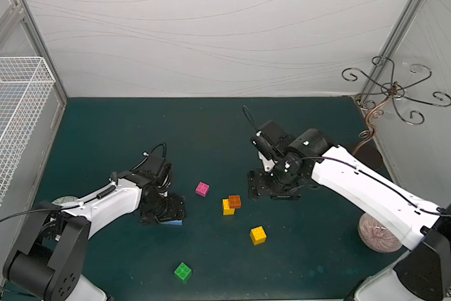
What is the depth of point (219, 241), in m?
0.886
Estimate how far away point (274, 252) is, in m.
0.867
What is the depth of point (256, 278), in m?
0.822
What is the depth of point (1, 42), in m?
0.838
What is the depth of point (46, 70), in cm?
79.3
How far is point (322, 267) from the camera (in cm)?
83.6
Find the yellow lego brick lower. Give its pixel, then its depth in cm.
(258, 235), 85.6 cm
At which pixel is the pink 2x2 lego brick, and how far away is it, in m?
(202, 189), 0.962 m
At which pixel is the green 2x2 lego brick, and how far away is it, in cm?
(182, 272), 79.3 cm
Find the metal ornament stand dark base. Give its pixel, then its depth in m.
(382, 68), 1.140 m
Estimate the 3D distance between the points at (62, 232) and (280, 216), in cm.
63.5
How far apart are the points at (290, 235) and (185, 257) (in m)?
0.301
